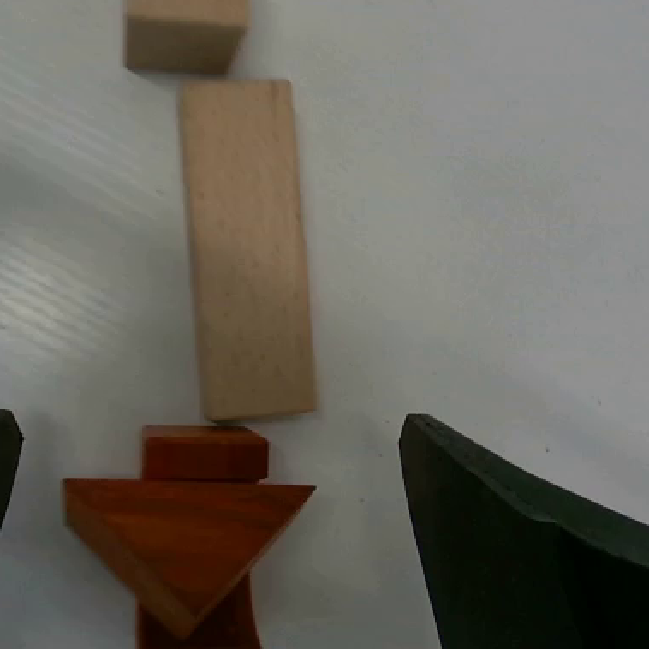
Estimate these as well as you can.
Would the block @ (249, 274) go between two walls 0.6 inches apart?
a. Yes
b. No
b. No
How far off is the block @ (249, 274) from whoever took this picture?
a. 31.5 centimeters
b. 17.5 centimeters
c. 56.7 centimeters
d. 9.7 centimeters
b. 17.5 centimeters
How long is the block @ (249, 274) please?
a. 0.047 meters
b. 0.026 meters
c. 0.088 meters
c. 0.088 meters
